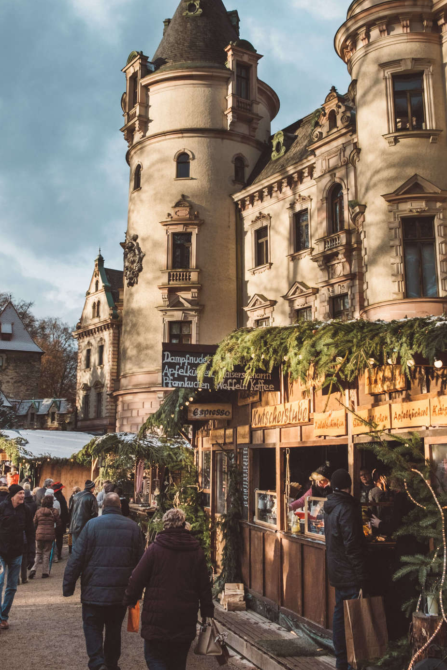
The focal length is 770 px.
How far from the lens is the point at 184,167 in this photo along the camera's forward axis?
110ft

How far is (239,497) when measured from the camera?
41.7ft

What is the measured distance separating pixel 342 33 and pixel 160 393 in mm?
15729

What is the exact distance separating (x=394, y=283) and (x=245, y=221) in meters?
12.9

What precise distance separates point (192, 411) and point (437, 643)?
722cm

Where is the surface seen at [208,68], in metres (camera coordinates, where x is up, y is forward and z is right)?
(11.85, 33.47, -0.69)

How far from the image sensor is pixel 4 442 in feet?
92.5

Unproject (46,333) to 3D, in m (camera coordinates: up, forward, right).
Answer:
(0.16, 72.48, -16.69)

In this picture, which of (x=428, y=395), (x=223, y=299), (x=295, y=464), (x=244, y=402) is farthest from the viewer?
(x=223, y=299)

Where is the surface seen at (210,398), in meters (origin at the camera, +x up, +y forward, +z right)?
(-1.09, 13.42, -0.22)

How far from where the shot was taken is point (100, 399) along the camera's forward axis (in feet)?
161

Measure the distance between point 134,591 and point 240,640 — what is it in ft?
10.9

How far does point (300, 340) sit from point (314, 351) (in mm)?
415

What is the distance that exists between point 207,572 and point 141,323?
26.0 m

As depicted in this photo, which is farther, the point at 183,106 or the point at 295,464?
the point at 183,106

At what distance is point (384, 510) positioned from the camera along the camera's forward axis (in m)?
11.0

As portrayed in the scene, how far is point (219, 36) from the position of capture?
3550 cm

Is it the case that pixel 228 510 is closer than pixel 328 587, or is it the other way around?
pixel 328 587

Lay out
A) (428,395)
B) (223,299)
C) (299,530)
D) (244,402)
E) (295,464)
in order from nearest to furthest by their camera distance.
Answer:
(428,395), (299,530), (244,402), (295,464), (223,299)

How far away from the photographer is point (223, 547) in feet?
43.0

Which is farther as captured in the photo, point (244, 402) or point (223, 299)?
point (223, 299)

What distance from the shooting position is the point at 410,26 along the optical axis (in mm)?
21574

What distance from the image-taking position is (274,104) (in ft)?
119
